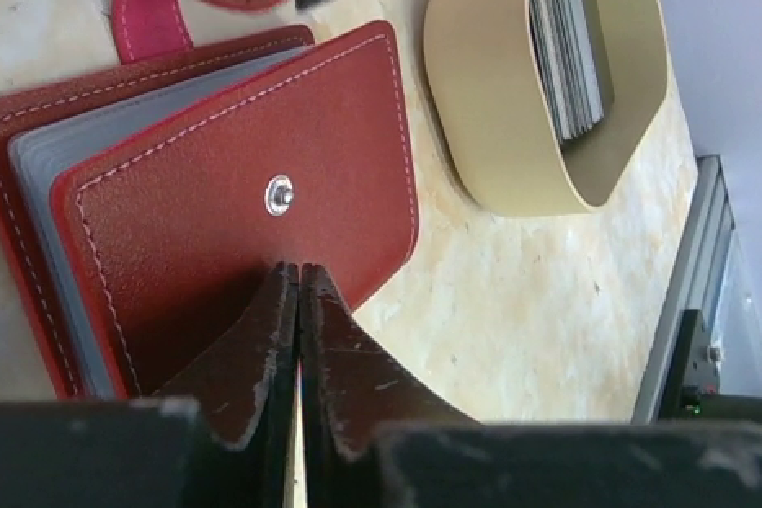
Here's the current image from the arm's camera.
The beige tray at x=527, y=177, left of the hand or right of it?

Right

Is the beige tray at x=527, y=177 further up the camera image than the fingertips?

Yes

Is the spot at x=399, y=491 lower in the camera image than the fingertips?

Yes

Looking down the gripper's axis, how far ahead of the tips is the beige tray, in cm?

~7.9 cm

